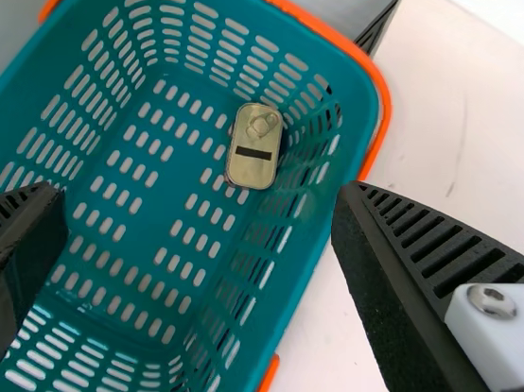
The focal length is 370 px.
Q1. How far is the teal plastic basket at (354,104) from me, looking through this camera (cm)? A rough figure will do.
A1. 32cm

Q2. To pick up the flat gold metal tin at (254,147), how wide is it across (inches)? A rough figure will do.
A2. 2in

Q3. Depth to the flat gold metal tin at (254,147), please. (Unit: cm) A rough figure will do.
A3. 43cm

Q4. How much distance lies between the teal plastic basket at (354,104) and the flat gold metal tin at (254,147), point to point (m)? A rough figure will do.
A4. 0.14m

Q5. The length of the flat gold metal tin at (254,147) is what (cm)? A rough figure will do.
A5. 10cm

